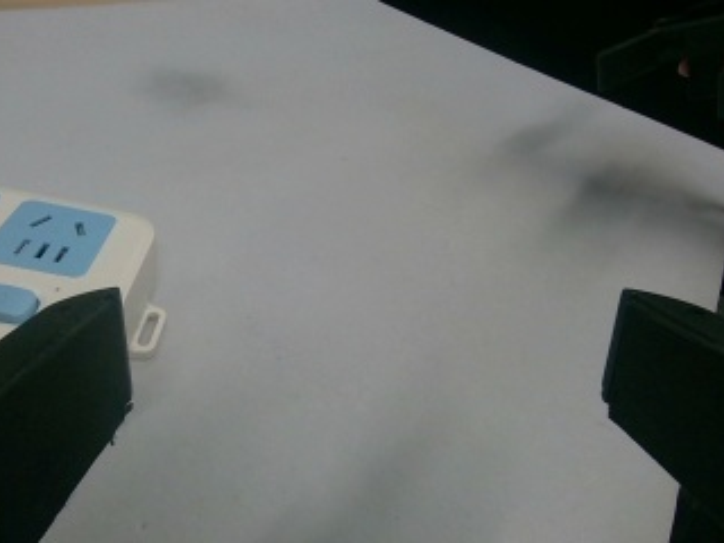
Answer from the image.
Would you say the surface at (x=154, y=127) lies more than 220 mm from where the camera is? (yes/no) Yes.
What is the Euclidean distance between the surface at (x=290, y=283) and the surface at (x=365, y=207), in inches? ~3.2 in.
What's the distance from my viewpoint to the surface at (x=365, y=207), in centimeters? ~27.6 cm.
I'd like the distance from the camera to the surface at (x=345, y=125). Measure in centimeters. ~34.3 cm.
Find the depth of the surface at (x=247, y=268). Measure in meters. ~0.216 m.
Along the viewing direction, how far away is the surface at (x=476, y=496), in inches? ~6.6 in.
